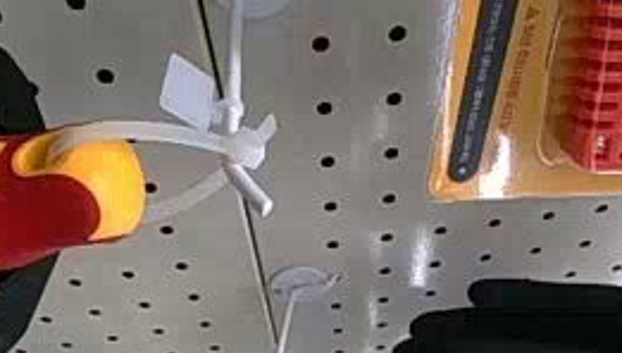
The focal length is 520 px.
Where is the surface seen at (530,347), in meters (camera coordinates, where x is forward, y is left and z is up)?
(0.223, -0.095, -0.074)

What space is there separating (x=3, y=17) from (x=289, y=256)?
6.79 inches

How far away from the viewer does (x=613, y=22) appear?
0.11m

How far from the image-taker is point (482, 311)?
239 mm

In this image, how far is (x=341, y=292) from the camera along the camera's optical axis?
1.014ft

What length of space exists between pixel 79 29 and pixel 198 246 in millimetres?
125

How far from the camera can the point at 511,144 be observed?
130 millimetres

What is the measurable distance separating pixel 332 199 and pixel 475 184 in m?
0.12

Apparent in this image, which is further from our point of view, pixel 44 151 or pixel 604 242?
pixel 604 242

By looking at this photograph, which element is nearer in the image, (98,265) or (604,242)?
(98,265)

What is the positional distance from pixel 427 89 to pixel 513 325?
0.11m

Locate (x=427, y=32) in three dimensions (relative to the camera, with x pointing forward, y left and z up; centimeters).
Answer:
(20.1, -4.4, 5.4)

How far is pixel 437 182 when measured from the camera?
0.439 ft

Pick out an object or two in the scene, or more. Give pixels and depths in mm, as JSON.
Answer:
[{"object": "handle", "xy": [46, 215], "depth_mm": 103}, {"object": "red-orange package", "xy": [515, 180], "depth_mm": 135}, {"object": "pegboard", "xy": [375, 234], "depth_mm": 277}, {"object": "white hook", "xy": [237, 56], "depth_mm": 140}]

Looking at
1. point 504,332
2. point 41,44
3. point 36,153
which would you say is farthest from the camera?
point 504,332

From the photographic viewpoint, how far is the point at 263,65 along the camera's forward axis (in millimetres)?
201

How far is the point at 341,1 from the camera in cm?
18.8

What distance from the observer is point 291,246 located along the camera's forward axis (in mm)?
275
